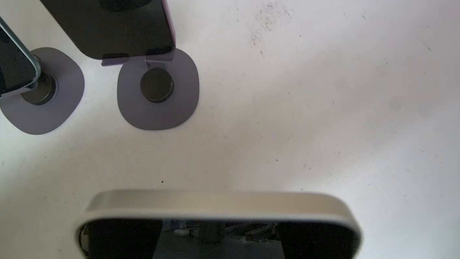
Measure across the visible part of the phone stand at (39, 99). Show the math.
Actual size ≈ 8.3 cm
Edge pixels: (20, 129), (69, 57)
Size in pixels = √((69 - 20)² + (129 - 57)²) = 87 px
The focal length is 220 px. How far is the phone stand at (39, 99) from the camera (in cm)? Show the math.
Depth = focal length · actual size / size in pixels = 220 · 8.3 / 87 = 21.0 cm
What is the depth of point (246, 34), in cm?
22.8
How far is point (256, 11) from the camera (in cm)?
23.2
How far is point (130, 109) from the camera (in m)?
0.217
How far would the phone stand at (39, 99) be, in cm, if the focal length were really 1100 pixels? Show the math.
Depth = focal length · actual size / size in pixels = 1100 · 8.3 / 87 = 104.9 cm
